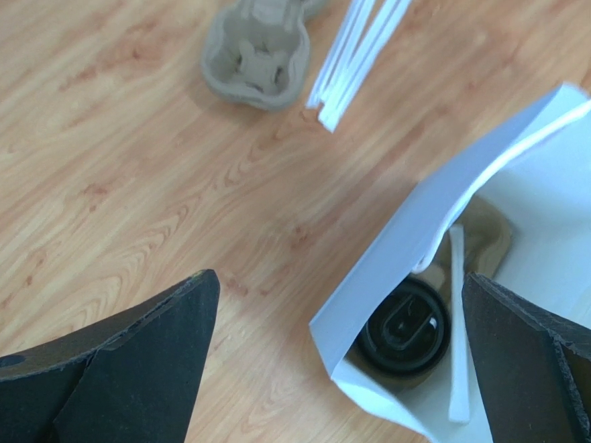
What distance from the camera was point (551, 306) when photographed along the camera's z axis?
0.993ft

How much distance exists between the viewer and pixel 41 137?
501 mm

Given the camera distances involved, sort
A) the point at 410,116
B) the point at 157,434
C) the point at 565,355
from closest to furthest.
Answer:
1. the point at 565,355
2. the point at 157,434
3. the point at 410,116

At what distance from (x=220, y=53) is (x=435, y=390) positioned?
0.386m

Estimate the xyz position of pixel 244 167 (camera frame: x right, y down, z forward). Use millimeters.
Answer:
(-56, -60, 501)

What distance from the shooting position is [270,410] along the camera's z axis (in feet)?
1.536

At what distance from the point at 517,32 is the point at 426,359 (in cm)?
43.4

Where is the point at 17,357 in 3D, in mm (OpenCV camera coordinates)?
(-50, 25, 84)

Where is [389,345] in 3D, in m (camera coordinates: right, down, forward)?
(0.080, 0.105, 0.361)

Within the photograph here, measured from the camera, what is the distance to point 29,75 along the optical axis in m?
0.510

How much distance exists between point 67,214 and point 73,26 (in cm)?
21.3

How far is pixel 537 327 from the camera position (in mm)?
89

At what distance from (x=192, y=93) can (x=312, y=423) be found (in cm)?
39.1

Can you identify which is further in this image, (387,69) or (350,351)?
(387,69)

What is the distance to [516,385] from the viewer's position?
9.7cm

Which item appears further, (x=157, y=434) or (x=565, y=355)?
(x=157, y=434)

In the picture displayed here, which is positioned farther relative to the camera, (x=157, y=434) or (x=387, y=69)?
(x=387, y=69)

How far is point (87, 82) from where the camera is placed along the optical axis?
0.510 m

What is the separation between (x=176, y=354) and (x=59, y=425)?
4.6 centimetres

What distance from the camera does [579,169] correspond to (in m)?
0.279

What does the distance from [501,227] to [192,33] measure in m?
0.409

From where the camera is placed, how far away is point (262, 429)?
1.528 ft

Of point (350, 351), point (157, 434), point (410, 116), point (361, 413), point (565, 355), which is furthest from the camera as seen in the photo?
point (410, 116)
